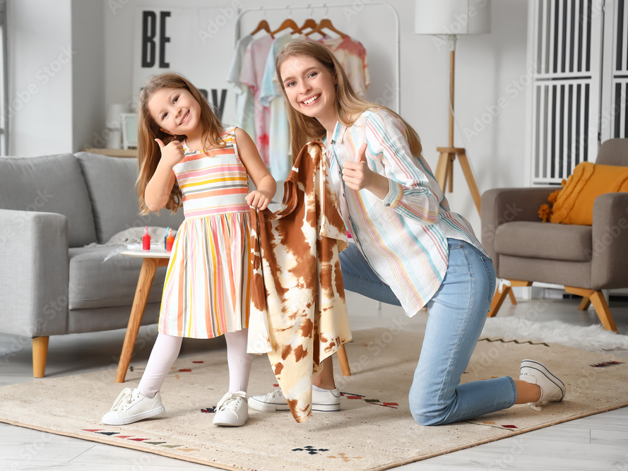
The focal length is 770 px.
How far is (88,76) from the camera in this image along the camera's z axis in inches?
193

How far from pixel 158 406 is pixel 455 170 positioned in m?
3.34

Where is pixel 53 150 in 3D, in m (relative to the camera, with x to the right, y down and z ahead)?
(-1.58, -0.51, 4.68)

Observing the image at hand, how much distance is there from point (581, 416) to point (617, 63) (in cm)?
287

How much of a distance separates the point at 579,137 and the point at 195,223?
10.1 ft

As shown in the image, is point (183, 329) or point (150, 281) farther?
point (150, 281)

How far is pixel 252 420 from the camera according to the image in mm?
2021

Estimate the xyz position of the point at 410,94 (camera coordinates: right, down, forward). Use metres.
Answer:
(0.63, -0.91, 5.03)

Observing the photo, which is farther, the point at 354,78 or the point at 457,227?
the point at 354,78

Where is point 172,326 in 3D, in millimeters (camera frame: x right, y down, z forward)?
(-359, 232, 1964)

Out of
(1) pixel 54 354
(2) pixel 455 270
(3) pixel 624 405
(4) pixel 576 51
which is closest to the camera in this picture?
(2) pixel 455 270

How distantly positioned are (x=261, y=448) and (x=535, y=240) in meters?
2.09

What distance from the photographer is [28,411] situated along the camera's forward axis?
6.84 ft

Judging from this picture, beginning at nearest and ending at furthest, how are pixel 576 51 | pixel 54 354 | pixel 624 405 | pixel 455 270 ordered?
pixel 455 270 → pixel 624 405 → pixel 54 354 → pixel 576 51

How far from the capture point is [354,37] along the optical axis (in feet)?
16.5

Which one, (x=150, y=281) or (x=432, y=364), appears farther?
(x=150, y=281)

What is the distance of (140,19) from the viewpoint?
5.14 metres

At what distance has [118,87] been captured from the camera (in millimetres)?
5163

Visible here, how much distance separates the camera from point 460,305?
1.85 meters

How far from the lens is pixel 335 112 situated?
1964mm

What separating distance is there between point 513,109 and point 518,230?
1.54 meters

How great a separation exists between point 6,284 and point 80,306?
0.25m

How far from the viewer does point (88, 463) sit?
170 centimetres
